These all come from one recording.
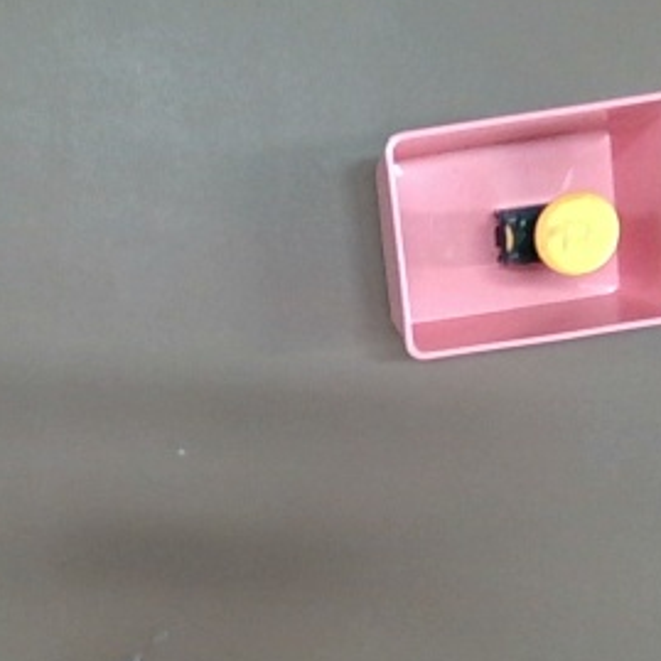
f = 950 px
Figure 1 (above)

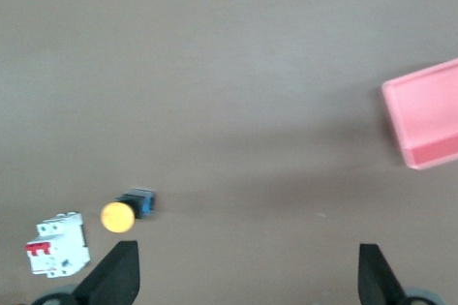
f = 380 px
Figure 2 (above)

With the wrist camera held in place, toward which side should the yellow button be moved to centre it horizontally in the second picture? right
